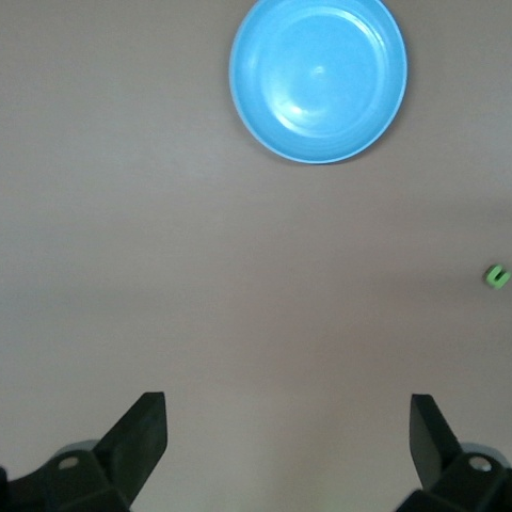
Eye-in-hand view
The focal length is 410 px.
Do I correct left or right to get aligned with the blue plate @ (318,66)?
right
Would the hand remain short of the blue plate @ (318,66) following a 20 cm forward move along its axis? Answer yes or no.
yes
